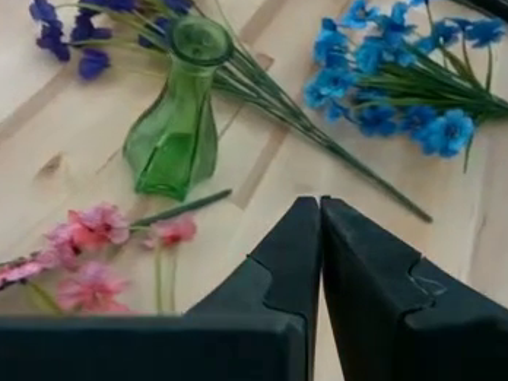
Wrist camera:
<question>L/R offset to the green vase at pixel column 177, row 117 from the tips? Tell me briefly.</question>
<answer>Approximately 2.8 inches left.</answer>
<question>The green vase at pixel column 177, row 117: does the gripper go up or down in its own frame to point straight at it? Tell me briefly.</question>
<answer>Move down.</answer>
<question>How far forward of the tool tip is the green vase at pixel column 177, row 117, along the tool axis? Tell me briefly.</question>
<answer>I'd say 6.7 inches.</answer>
